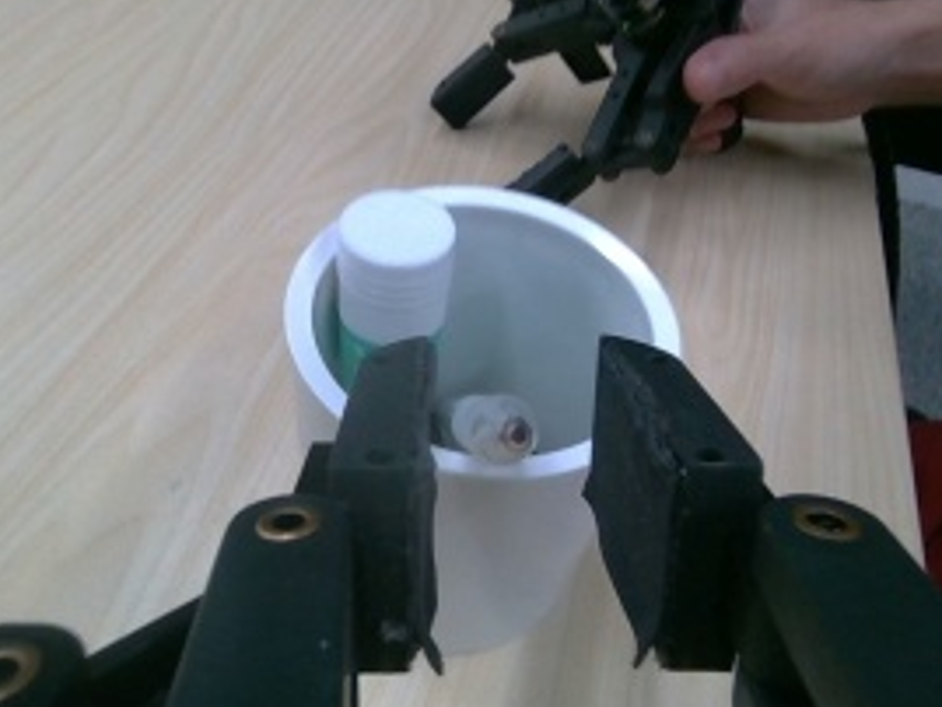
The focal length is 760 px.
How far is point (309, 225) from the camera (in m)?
0.320
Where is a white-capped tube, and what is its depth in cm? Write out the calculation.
Location: (393, 267)
Edges: (337, 287), (449, 287)
Size in the image = 449 - 337 = 112 px
Physical size ≈ 2.4 cm
Distance from the camera = focal length · physical size / size in the image = 760 · 2.4 / 112 = 16.3 cm
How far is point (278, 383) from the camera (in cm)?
26.4
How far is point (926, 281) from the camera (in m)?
1.422
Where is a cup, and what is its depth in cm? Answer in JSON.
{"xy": [611, 295], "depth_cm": 18.5}
